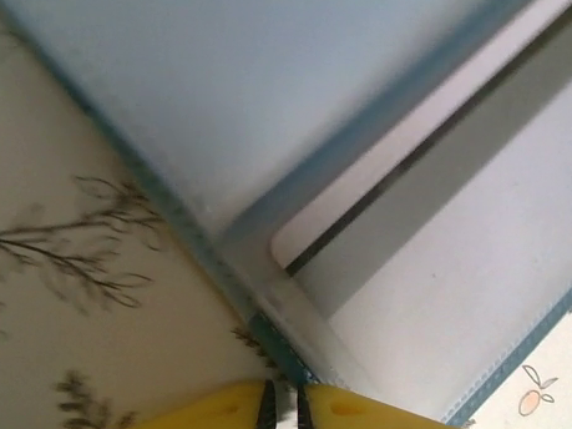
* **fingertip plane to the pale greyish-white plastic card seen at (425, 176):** 1.5 centimeters
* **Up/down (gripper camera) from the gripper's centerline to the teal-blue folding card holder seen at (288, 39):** Up
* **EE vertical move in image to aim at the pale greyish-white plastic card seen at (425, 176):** Up
